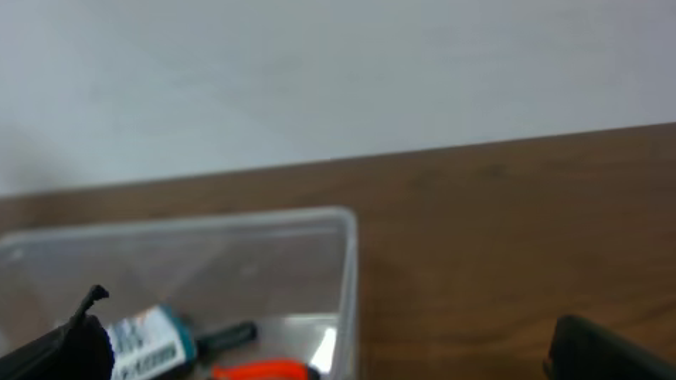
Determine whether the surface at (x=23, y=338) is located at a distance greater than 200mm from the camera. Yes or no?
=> yes
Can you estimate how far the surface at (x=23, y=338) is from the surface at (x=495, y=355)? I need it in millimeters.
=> 391mm
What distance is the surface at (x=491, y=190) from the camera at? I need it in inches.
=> 20.2in
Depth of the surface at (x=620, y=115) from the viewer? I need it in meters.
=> 0.575m
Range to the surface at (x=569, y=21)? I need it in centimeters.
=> 52.5cm
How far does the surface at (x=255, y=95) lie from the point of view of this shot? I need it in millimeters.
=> 606mm
